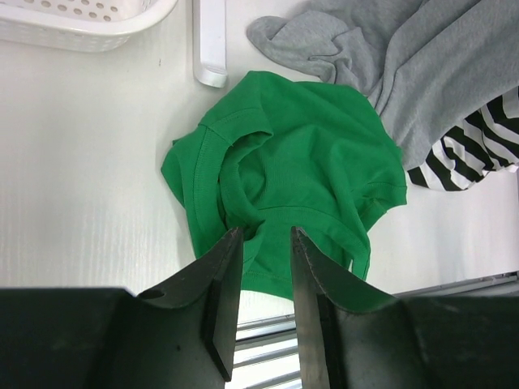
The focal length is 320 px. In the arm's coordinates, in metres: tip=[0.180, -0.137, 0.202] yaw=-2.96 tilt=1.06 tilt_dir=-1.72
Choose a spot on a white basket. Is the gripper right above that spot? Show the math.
White basket: pixel (91, 26)
Going straight down, the gripper lands at: (171, 231)
Gap right in the picture ≈ -0.079 m
Gap up in the picture ≈ 0.140 m
Picture right, in the arm's axes = (cos(yaw), sin(yaw)) = (cos(-2.96), sin(-2.96)) = (-0.984, -0.181)
Picture up, in the arm's axes = (-sin(yaw), cos(yaw)) = (0.181, -0.984)
Move = gap right * picture right + gap up * picture up = -0.079 * (-0.984, -0.181) + 0.140 * (0.181, -0.984) = (0.103, -0.123) m
Target = tip + move = (0.180, -0.137) + (0.103, -0.123) = (0.283, -0.260) m
Length of the move = sqrt(0.103^2 + (-0.123)^2) = 0.160 m
Lined up (within 0.02 m)? 0.160 >= 0.02, so no
